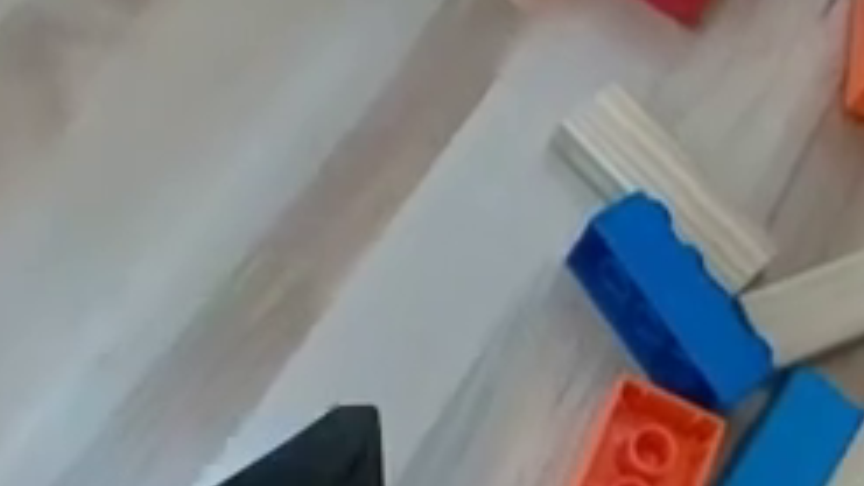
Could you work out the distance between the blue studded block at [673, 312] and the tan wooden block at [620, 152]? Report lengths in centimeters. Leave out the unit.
6.3
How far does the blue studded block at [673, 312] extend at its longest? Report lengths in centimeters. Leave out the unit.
6.4
